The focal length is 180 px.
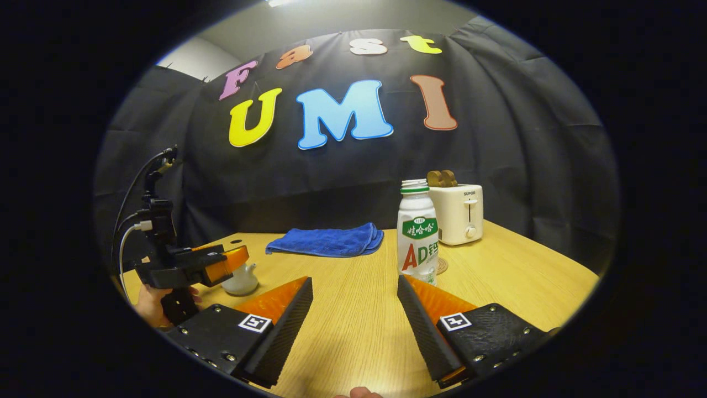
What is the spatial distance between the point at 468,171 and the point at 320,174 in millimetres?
559

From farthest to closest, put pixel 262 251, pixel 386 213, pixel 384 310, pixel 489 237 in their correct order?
pixel 386 213 > pixel 262 251 > pixel 489 237 > pixel 384 310

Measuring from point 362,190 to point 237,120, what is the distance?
2.331ft

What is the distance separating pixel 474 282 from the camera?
22.5cm

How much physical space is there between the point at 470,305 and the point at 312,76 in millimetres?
898

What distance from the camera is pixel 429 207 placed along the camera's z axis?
202 millimetres

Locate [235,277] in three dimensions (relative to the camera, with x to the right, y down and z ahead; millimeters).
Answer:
(-205, 145, 231)

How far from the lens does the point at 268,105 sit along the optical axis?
0.60 m

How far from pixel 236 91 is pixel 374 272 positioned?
116.3cm

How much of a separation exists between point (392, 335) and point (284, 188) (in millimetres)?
631

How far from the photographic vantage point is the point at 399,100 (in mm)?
547

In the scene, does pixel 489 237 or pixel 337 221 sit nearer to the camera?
pixel 489 237

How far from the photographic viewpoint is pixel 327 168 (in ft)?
2.00

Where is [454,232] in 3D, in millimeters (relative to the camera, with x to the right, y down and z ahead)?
(242, 81, 376)

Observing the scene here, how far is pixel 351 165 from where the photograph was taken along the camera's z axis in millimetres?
598

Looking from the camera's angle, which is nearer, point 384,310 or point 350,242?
point 384,310

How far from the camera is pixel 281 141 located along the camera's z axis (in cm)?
61.4

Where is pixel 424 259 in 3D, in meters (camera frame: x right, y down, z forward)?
(0.091, 0.082, 0.206)

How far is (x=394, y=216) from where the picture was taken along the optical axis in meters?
0.61

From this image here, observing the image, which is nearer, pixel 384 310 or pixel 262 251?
pixel 384 310

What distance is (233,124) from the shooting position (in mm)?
632

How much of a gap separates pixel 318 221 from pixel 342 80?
25.97 inches

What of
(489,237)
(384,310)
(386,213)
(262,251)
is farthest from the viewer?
(386,213)
